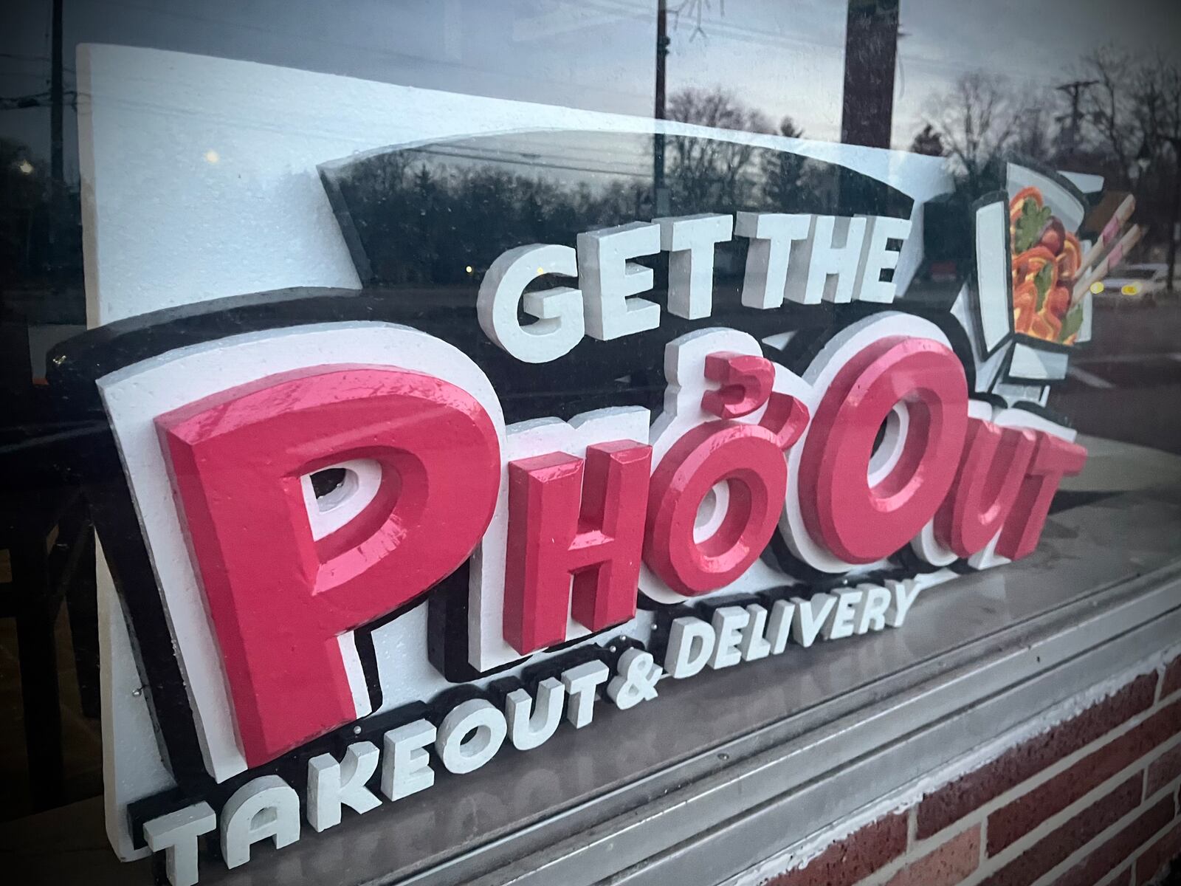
**Question:** depth from camera for the spot at pixel (373,179)
Measure in centimeters.
**Answer:** Around 49 cm.

**Question:** closest to cam between the spot at pixel (1011,588) and the spot at pixel (911,704)?
**Answer:** The spot at pixel (911,704), by the look of it.

**Question:** Depth estimate for the red brick at (1033,756), please. Measure in centimeters.
**Answer:** It's 72 cm away.

**Question:** the camera and the spot at pixel (625,460) less than 30 cm apart? (Y/N)
**Answer:** N

**Question:** Judging from the image, how far is the red brick at (1033,756) from the spot at pixel (1011,588) (centimeters)?
**Answer:** I get 10 cm.

**Question:** Could you work out the distance between the spot at pixel (911,704) and the spot at pixel (373,179) (centimeters)?
**Answer:** 39 cm or so.

